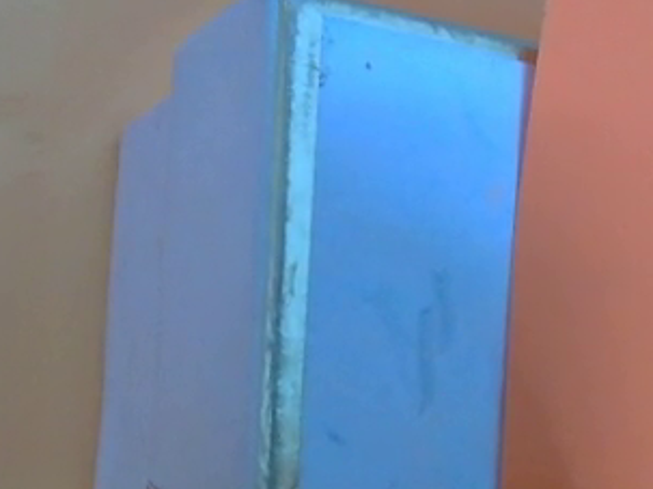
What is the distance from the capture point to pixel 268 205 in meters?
0.076

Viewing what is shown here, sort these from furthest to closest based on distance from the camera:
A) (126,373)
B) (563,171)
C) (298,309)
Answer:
(126,373), (563,171), (298,309)

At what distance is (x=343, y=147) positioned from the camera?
0.257 feet

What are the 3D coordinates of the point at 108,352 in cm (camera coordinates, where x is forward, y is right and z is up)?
(13.3, -3.4, -1.7)

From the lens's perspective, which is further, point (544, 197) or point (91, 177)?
point (91, 177)

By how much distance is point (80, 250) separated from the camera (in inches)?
5.31

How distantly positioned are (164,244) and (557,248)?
47mm

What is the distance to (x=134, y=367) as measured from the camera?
114mm

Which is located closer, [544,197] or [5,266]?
[544,197]

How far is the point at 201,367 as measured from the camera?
8.7cm

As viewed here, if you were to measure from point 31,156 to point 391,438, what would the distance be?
8.1 centimetres

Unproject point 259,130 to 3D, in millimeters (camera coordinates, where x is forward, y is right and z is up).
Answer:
(78, -6, 10)

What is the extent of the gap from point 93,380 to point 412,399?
0.071 meters

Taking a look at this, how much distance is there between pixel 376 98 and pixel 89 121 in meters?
0.071

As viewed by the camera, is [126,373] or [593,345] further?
[126,373]

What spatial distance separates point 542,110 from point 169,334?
0.166 feet

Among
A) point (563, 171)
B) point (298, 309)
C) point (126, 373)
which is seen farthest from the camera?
point (126, 373)

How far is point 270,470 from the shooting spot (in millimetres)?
74

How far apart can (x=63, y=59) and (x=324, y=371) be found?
8.3 cm

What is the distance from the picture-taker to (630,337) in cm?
10.4

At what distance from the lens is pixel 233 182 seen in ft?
0.270

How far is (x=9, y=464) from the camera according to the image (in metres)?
0.129

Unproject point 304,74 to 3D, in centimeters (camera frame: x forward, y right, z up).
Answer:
(7.7, -0.2, 1.6)
